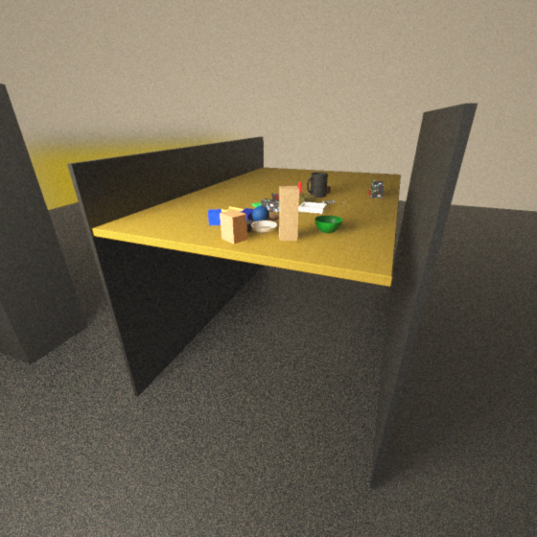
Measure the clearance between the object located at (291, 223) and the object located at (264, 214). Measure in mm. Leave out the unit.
127
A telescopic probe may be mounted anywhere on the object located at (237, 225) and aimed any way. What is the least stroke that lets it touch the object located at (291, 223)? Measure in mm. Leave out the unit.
109
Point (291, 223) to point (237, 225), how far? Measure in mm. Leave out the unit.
174
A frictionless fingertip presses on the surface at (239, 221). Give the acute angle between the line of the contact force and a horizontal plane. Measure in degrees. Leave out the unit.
1
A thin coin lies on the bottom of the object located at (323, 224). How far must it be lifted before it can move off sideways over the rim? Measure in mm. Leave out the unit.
41
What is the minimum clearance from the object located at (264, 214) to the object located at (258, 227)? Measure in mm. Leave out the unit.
15
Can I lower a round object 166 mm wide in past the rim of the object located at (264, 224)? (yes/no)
No.
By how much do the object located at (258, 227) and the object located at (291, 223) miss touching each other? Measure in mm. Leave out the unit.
28
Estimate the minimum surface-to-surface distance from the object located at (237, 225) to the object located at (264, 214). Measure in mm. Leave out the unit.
125
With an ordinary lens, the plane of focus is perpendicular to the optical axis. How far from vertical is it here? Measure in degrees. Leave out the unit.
27
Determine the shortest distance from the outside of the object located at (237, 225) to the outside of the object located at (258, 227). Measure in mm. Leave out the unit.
54
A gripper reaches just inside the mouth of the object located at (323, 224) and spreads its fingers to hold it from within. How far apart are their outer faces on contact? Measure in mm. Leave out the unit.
95
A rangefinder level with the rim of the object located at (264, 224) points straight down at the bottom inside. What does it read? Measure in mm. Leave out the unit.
18
